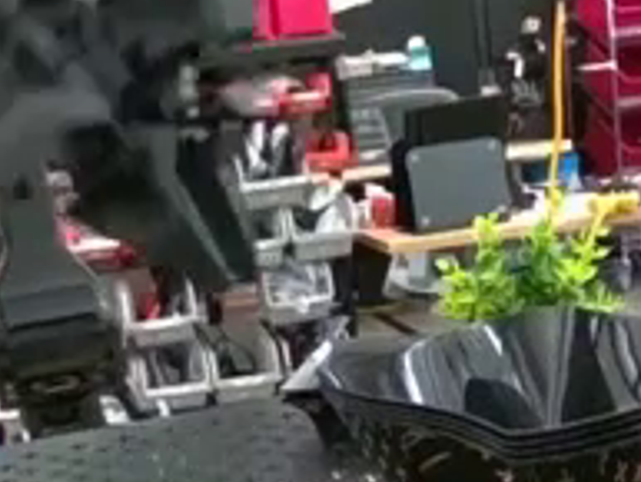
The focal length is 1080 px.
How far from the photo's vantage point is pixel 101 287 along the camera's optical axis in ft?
2.310

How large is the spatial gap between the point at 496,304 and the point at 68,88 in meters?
0.351

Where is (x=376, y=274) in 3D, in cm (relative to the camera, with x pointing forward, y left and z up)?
(262.1, -13.1, -8.6)

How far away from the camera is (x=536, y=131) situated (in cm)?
378.8

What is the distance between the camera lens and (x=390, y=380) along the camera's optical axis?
276 mm

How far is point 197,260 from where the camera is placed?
1.624ft

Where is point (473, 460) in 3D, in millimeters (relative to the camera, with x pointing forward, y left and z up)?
(238, -34, -49)

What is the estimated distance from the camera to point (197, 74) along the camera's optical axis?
20.18 inches

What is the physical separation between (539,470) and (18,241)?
51.1 centimetres

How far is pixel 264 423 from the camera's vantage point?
1.160 feet

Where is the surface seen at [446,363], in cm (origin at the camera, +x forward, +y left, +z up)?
(29.2, -3.4, -3.4)

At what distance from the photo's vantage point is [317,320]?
2424mm

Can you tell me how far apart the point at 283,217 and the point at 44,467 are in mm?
2103

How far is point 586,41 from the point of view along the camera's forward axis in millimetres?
4000

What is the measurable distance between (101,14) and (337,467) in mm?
265

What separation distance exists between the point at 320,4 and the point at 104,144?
6.726 ft

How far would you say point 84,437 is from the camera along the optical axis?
354 mm

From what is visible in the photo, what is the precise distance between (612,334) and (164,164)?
0.787ft
